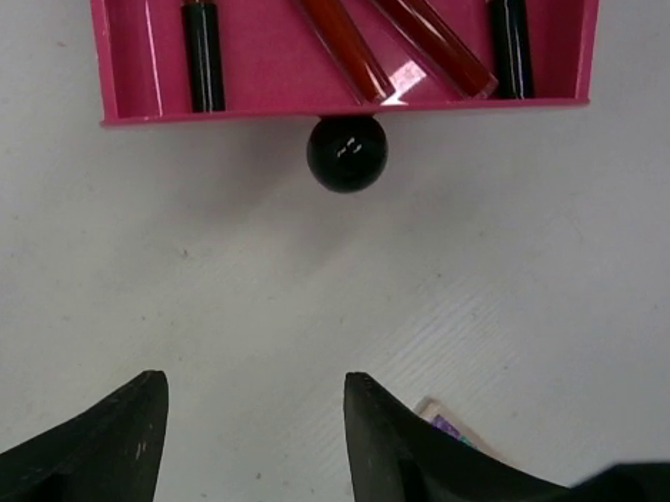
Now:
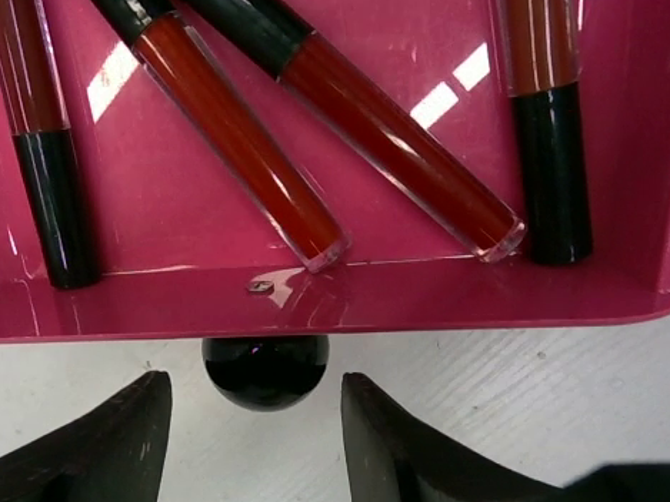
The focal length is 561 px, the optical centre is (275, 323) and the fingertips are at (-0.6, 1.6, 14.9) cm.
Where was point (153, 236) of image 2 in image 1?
[261, 89]
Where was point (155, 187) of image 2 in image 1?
[265, 55]
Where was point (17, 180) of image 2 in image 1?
[177, 45]
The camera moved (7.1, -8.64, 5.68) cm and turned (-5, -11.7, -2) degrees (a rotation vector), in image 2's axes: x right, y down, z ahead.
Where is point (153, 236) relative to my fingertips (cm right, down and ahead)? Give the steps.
Same point in image 1: (261, 89)
Lens distortion: small
Without the rotation = (261, 89) rotated by (5, 11.7, 2) degrees = (388, 26)
Shift in x = 388 - 153 = 235 px
Pixels from centre = 388 - 275 = 113 px
Depth = (focal length * move right - pixels from centre * move ahead) / shift = (561 * 7.1 - 113 * 5.68) / 235 = (3983.1 - 641.84) / 235 = 3341.26 / 235 = 14.2 cm
Right of the camera = (x - centre x) * depth / focal length = (153 - 275) * 14.2 / 561 = -3.1 cm
Down from the camera = (y - centre y) * depth / focal length = (236 - 323) * 14.2 / 561 = -2.2 cm
From the fingertips = (right, down, depth) - fingertips = (-3.1, -2.2, 14.2) - (-0.6, 1.6, 14.9) = (-2.5, -3.8, -0.7) cm
Would closing now pinch that exact spot? no
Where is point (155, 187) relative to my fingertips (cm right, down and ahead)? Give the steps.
Same point in image 1: (265, 55)
Lens distortion: small
Without the rotation = (265, 55) rotated by (5, 11.7, 2) degrees = (394, -12)
Shift in x = 394 - 155 = 239 px
Pixels from centre = 394 - 275 = 119 px
Depth = (focal length * move right - pixels from centre * move ahead) / shift = (561 * 7.1 - 119 * 5.68) / 239 = (3983.1 - 675.92) / 239 = 3307.18 / 239 = 13.8 cm
Right of the camera = (x - centre x) * depth / focal length = (155 - 275) * 13.8 / 561 = -3.0 cm
Down from the camera = (y - centre y) * depth / focal length = (187 - 323) * 13.8 / 561 = -3.3 cm
From the fingertips = (right, down, depth) - fingertips = (-3.0, -3.3, 13.8) - (-0.6, 1.6, 14.9) = (-2.4, -4.9, -1.1) cm
Would closing now pinch that exact spot? no
